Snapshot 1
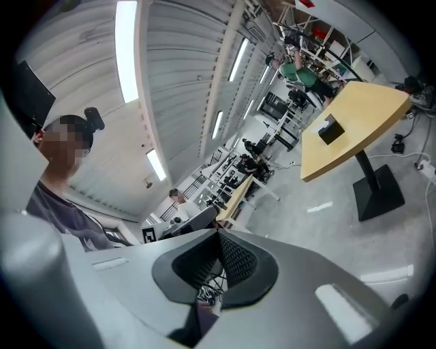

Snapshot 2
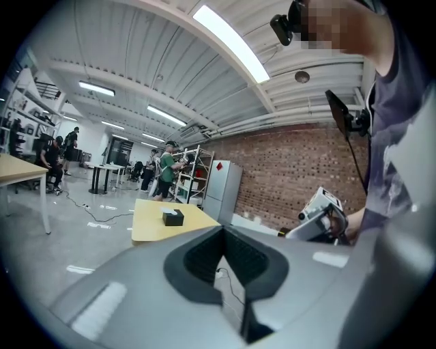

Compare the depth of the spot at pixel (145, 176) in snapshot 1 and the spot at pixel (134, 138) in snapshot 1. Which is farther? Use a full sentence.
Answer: Comparing the spot at pixel (134, 138) in snapshot 1 and the spot at pixel (145, 176) in snapshot 1, the more distant object is the spot at pixel (145, 176) in snapshot 1.
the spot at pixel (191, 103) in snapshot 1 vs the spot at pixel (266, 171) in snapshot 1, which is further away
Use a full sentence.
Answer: Given the spot at pixel (191, 103) in snapshot 1 and the spot at pixel (266, 171) in snapshot 1, the farther one from the lens is the spot at pixel (266, 171) in snapshot 1.
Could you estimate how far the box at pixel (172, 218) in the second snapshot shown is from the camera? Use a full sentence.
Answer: The camera sees the box at pixel (172, 218) in the second snapshot shown at a depth of 58 cm.
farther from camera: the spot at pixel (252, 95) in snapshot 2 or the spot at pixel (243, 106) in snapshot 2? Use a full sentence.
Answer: When the spot at pixel (252, 95) in snapshot 2 and the spot at pixel (243, 106) in snapshot 2 are compared by camera distance, the farther is the spot at pixel (243, 106) in snapshot 2.
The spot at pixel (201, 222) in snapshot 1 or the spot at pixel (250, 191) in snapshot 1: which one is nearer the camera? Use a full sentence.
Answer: From the camera's viewpoint, the closer of the spot at pixel (201, 222) in snapshot 1 and the spot at pixel (250, 191) in snapshot 1 is the spot at pixel (201, 222) in snapshot 1.
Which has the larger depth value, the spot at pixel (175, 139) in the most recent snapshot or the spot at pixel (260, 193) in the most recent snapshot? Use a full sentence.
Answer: When the spot at pixel (175, 139) in the most recent snapshot and the spot at pixel (260, 193) in the most recent snapshot are compared by camera distance, the farther is the spot at pixel (175, 139) in the most recent snapshot.
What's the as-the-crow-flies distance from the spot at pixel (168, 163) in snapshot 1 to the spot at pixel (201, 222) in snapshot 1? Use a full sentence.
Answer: The straight-line distance between the spot at pixel (168, 163) in snapshot 1 and the spot at pixel (201, 222) in snapshot 1 is 341 cm.
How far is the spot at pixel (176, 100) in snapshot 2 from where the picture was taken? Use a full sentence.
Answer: The camera is separated from the spot at pixel (176, 100) in snapshot 2 by 236 cm.
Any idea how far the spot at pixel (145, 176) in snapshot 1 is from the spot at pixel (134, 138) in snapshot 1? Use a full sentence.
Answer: distance from the spot at pixel (145, 176) in snapshot 1 to the spot at pixel (134, 138) in snapshot 1 is roughly 129 cm
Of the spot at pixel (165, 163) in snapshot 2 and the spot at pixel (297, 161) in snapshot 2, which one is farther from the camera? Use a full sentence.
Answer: When the spot at pixel (297, 161) in snapshot 2 and the spot at pixel (165, 163) in snapshot 2 are compared by camera distance, the farther is the spot at pixel (165, 163) in snapshot 2.
